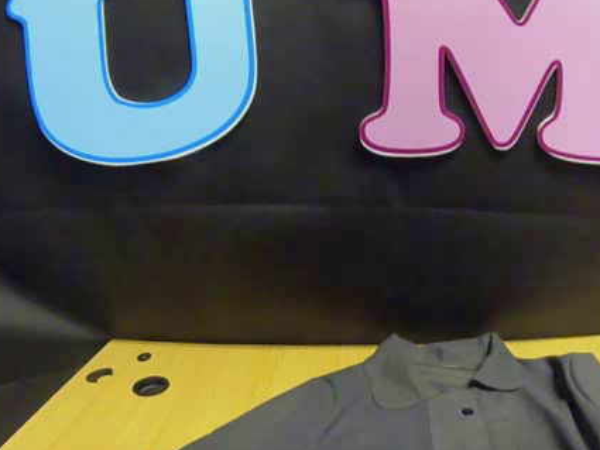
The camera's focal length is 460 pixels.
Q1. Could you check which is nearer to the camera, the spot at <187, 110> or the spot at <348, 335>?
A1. The spot at <187, 110>.

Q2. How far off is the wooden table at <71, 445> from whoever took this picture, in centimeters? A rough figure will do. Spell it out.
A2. Forty-two centimetres.

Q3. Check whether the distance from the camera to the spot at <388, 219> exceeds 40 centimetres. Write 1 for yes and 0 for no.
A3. 1

